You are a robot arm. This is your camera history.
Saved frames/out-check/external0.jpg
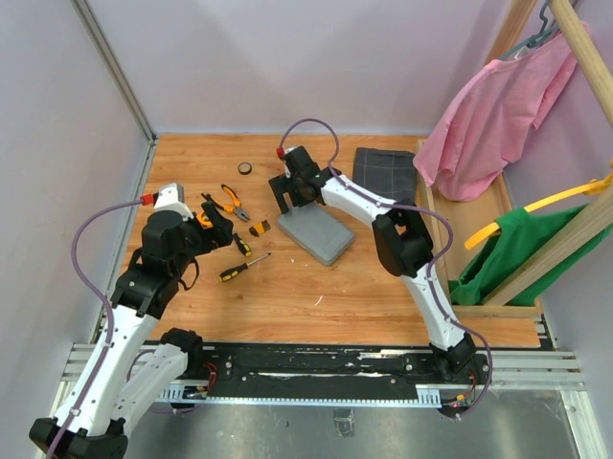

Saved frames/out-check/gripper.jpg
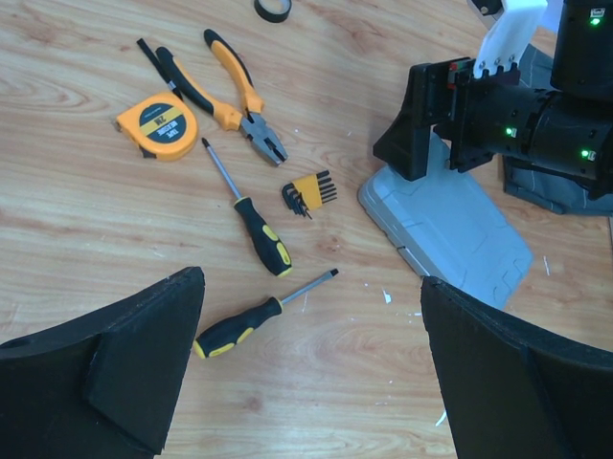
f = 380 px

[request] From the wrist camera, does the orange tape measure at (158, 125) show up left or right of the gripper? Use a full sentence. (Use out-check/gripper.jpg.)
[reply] With respect to the fingers, the orange tape measure at (158, 125) is located on the left.
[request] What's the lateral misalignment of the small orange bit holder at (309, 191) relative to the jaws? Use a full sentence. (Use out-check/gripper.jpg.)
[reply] For the fingers to line up with the small orange bit holder at (309, 191), the hand should shift 0.008m to the left.
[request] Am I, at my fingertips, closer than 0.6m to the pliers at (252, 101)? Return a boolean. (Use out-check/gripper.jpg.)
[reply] true
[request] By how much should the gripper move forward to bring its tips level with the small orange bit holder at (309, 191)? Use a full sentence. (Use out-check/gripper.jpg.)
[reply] Along the tool axis, the small orange bit holder at (309, 191) sits beyond the tool tip by 0.204m.
